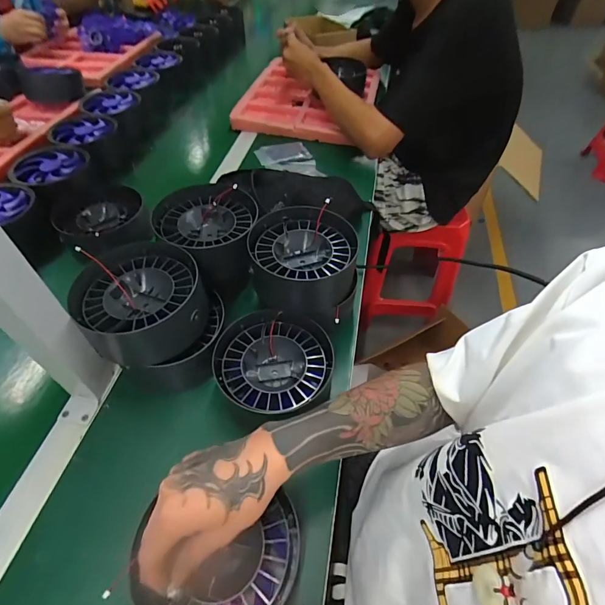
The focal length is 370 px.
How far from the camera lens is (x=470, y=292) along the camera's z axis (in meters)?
1.517

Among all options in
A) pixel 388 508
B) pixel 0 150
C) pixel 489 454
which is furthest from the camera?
pixel 0 150

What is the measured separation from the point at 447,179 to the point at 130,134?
0.837 metres

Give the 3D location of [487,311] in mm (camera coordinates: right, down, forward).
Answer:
(813, 41, 1626)

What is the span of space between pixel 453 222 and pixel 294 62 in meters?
0.647

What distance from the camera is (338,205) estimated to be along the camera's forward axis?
0.631m

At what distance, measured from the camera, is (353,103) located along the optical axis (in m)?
0.886

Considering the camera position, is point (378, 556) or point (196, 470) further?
point (378, 556)

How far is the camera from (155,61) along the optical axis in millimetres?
1140

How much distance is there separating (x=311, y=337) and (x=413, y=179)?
757 mm

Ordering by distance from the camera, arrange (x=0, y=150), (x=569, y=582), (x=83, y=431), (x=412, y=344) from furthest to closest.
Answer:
1. (x=412, y=344)
2. (x=0, y=150)
3. (x=83, y=431)
4. (x=569, y=582)

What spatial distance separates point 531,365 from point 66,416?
0.492 metres

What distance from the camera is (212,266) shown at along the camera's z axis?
1.596 feet

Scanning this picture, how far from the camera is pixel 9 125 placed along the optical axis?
0.821 m

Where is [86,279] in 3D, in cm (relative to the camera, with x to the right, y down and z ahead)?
(-25.3, -2.7, 43.4)

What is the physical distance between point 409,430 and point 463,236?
1009 millimetres

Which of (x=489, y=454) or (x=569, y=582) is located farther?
(x=489, y=454)

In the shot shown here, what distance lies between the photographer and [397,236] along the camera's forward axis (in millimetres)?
1160

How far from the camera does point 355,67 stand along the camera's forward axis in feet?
3.474

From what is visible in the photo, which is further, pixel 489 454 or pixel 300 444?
pixel 300 444

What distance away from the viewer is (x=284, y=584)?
0.312 metres

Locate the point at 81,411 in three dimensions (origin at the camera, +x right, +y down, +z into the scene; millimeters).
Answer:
(-267, 132, 448)

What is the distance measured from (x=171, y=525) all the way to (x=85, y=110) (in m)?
0.995
